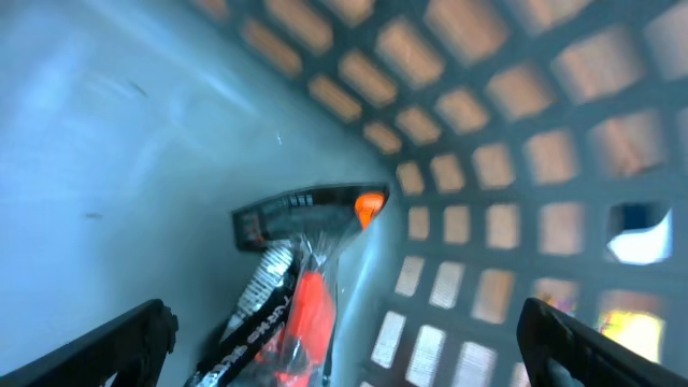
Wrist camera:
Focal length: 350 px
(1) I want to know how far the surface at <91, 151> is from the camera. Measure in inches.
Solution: 5.1 in
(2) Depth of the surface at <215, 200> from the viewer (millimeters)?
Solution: 156 mm
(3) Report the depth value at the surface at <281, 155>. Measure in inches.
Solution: 6.8 in
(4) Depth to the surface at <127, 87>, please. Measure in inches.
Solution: 5.4 in
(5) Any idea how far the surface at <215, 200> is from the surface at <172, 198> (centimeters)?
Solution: 1.8 cm
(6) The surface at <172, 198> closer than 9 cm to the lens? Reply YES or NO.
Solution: NO
